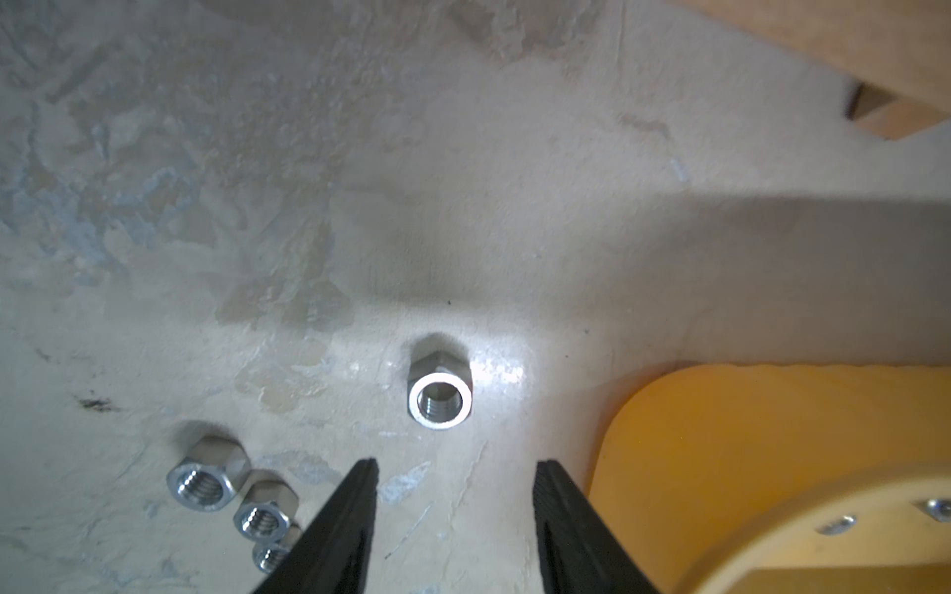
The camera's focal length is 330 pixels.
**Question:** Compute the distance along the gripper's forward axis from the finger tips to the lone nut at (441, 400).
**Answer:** It's 3.5 centimetres.

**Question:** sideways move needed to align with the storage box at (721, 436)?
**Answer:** It comes to 7.6 centimetres to the right.

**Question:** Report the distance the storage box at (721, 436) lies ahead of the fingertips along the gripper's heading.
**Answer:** Roughly 0.6 centimetres.

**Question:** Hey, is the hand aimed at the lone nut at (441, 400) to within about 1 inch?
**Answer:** Yes.

